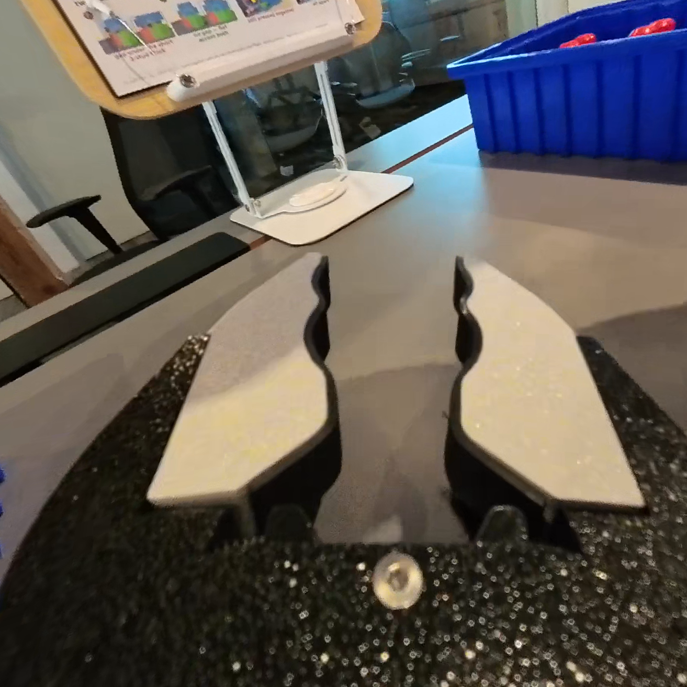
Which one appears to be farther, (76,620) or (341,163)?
(341,163)

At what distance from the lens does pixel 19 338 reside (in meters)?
0.471

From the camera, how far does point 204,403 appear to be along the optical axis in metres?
0.082

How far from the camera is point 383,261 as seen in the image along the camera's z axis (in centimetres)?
34.7

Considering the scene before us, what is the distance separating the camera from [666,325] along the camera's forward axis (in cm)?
19.8

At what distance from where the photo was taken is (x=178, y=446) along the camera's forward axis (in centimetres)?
7.6

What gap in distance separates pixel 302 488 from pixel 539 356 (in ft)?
0.172

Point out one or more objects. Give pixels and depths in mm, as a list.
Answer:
- table (651, 247): 244 mm

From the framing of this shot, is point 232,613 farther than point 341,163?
No

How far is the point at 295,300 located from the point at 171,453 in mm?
45

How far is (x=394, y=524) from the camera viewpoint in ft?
0.589

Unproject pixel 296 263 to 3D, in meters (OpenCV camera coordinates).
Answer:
(-0.013, -0.024, 0.120)

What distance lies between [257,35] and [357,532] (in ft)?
1.497

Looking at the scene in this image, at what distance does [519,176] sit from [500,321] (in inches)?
14.36

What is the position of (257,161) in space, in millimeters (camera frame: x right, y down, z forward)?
(-728, -1609, 3580)

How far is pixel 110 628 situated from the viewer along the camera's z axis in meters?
0.054

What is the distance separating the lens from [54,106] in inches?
118.23
